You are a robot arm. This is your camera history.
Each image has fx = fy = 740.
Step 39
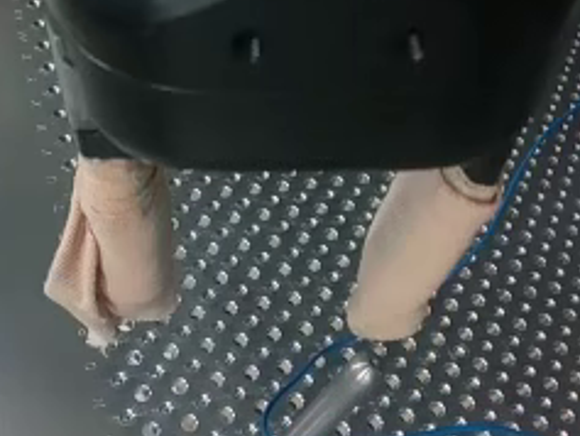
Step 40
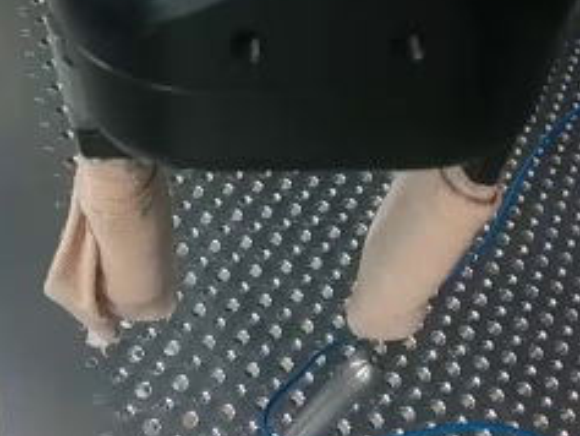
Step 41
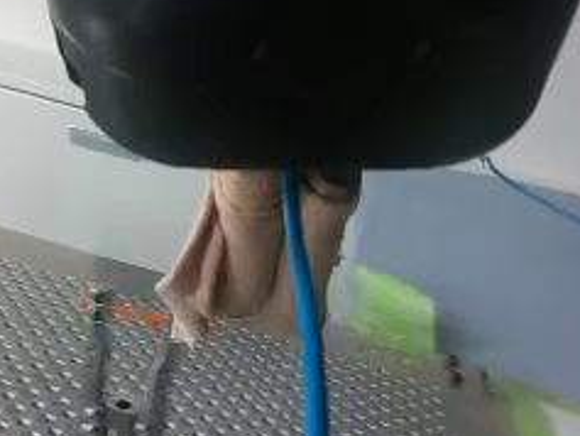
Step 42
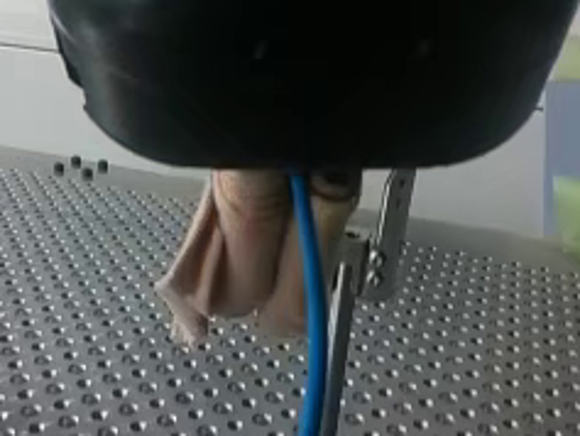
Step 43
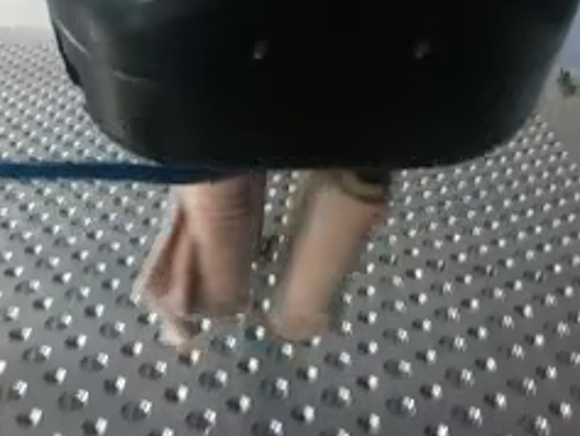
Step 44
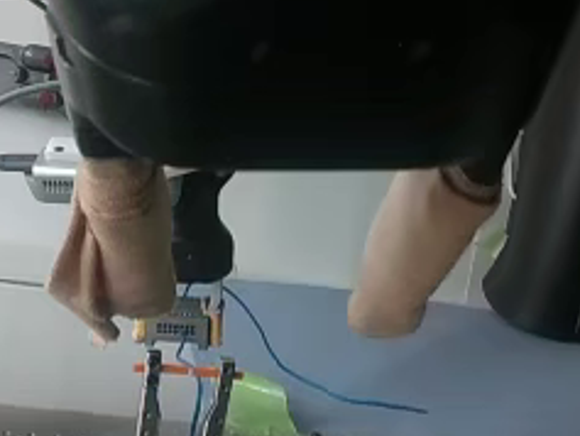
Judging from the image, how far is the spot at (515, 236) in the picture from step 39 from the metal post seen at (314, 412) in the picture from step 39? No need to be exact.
Approx. 30 cm.
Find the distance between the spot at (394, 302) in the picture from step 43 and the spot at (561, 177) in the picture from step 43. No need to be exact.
Approx. 20 cm.
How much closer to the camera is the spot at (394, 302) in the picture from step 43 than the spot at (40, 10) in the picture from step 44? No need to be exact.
94 cm.
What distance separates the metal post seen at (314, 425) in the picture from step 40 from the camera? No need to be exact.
Approx. 28 cm.
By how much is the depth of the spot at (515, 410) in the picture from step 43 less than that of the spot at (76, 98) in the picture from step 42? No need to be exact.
94 cm.
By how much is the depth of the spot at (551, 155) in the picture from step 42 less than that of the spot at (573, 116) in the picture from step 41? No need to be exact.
40 cm.
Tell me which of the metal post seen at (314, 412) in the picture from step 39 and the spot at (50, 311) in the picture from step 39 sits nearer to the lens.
The metal post seen at (314, 412) in the picture from step 39.
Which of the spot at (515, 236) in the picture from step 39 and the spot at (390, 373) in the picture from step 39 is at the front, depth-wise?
The spot at (390, 373) in the picture from step 39.
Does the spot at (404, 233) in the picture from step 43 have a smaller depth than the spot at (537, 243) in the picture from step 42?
Yes.
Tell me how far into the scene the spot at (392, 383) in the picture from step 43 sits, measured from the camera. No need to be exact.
Approx. 25 cm.
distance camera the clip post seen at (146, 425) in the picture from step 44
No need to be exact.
Approx. 28 cm.
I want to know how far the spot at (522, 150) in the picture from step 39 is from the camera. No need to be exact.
Approx. 58 cm.
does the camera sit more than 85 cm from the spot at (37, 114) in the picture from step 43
No.
